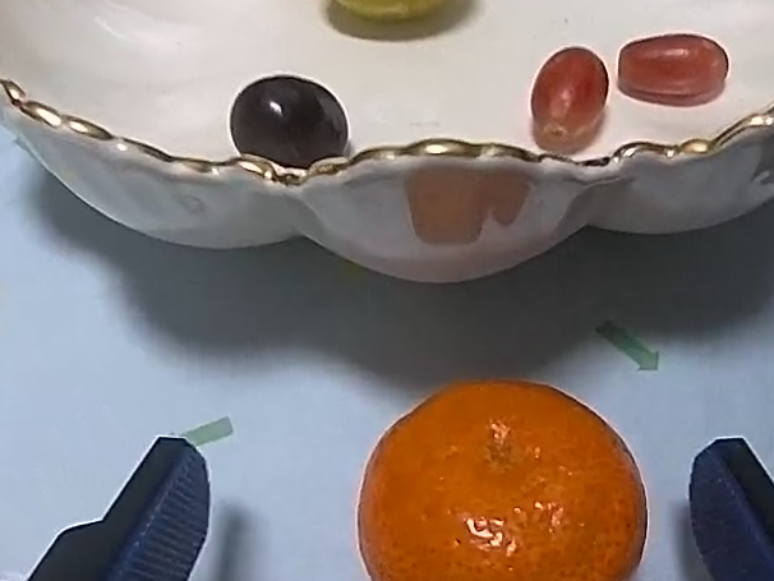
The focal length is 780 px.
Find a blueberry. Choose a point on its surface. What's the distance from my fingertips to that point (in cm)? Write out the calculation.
Where the fingertips would meet: at (442, 451), depth: about 13.1 cm
Blueberry: at (290, 120), depth: about 17.1 cm
Ahead = object depth - fingertip depth = 17.1 - 13.1 = 4.0 cm
Right of the fingertips: about -3.4 cm
Down from the fingertips: about -6.3 cm
Distance = sqrt(ahead^2 + right^2 + down^2) = sqrt(4.0^2 + (-3.4)^2 + (-6.3)^2) = 8.2 cm
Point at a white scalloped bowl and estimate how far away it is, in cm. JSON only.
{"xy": [113, 17], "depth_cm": 22.2}
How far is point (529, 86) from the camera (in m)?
0.211
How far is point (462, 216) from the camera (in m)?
0.111
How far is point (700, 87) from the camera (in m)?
0.198
